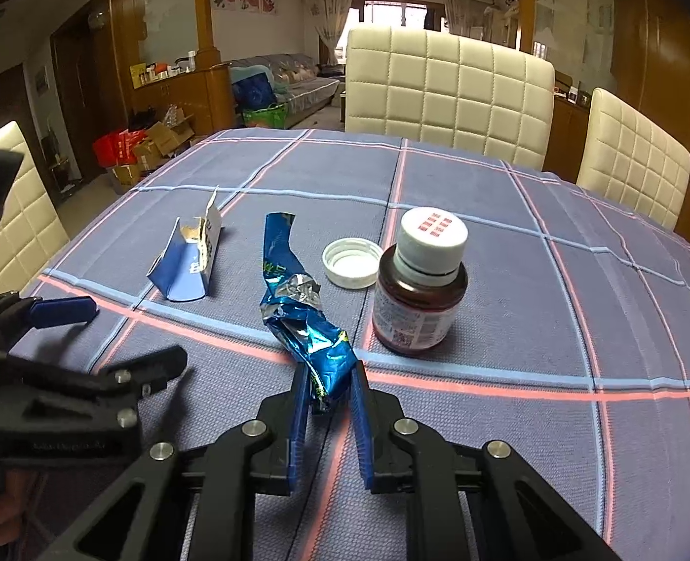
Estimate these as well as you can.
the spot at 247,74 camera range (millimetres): 2074
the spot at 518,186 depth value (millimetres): 329
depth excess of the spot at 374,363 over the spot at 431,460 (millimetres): 91
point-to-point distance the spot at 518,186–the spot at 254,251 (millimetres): 326
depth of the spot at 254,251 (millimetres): 216
